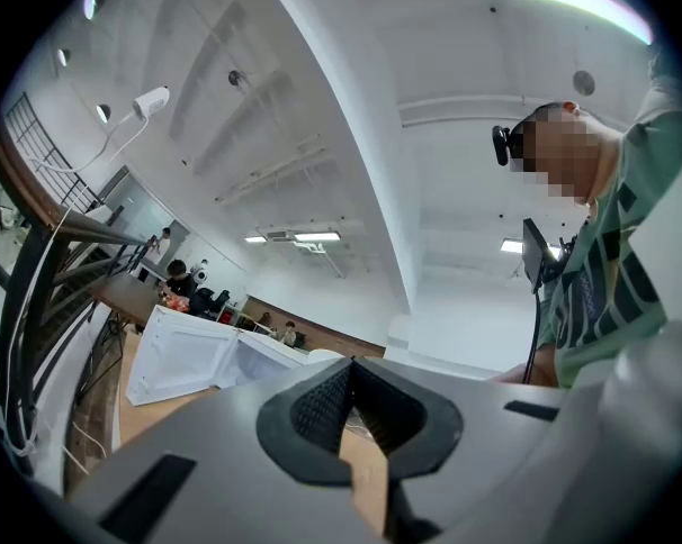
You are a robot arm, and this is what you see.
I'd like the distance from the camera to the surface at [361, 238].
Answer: 3.47 metres
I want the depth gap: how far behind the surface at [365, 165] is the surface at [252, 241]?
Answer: 3.87 metres
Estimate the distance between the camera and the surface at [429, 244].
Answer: 2.90 metres
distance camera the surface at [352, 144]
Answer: 0.90 metres
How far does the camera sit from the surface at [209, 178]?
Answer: 3.94 metres
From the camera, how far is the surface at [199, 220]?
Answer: 4.47 metres
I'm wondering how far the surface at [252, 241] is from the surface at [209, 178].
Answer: 2.32 metres
